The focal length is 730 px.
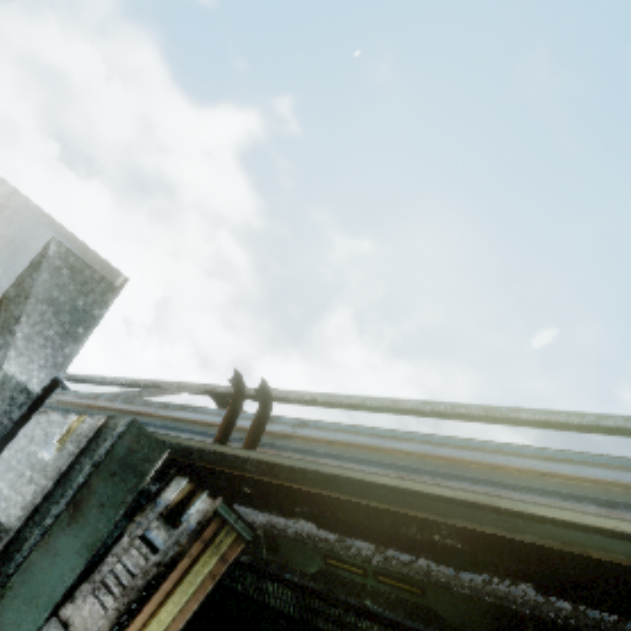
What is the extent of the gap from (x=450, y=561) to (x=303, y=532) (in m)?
2.22

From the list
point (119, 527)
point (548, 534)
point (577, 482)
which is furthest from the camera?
point (119, 527)

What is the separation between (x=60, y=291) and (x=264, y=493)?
603cm

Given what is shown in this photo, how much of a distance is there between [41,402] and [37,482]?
0.38m

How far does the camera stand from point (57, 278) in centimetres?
144

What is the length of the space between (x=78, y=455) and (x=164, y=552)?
0.41 meters

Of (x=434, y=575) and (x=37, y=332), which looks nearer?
(x=37, y=332)

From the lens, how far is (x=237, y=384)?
6.92 ft

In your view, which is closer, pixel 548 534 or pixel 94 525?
pixel 548 534

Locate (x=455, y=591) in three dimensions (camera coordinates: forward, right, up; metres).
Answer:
(6.85, 1.23, -2.46)

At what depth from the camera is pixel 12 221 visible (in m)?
1.29

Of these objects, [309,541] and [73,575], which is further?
[309,541]

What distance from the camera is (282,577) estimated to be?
28.9 feet

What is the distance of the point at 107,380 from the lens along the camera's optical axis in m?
5.11

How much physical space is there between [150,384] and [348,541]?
3883 millimetres

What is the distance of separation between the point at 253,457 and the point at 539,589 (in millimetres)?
4843

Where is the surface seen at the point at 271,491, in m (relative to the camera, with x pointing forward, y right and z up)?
(7.16, -0.45, -1.68)

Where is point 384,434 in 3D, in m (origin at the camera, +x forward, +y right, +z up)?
(2.24, 0.20, -0.35)

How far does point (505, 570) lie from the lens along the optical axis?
6.08 metres

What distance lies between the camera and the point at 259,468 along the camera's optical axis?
5.78 feet

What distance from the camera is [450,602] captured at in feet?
22.7

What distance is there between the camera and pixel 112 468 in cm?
197

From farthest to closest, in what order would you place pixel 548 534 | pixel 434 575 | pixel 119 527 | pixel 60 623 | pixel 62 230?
pixel 119 527, pixel 434 575, pixel 60 623, pixel 62 230, pixel 548 534
